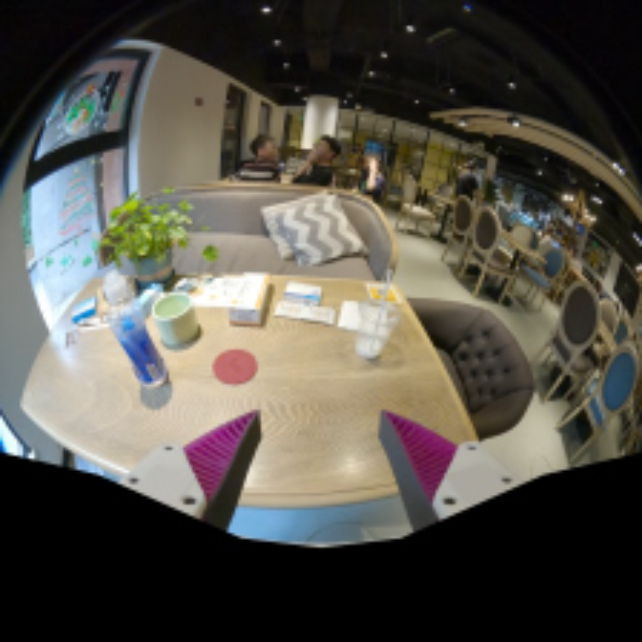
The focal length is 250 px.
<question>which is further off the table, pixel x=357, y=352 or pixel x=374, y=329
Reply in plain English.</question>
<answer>It's pixel x=374, y=329.</answer>
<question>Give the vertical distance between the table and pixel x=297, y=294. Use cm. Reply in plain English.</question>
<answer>Its height is 1.7 centimeters.</answer>
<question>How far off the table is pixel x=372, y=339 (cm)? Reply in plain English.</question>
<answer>It's 5.0 centimeters up.</answer>
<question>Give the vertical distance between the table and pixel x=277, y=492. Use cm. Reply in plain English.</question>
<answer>It's 0.0 centimeters up.</answer>
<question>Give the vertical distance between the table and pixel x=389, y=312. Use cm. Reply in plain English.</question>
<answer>Its height is 10.6 centimeters.</answer>
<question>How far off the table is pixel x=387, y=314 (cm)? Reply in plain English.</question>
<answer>Its height is 10.6 centimeters.</answer>
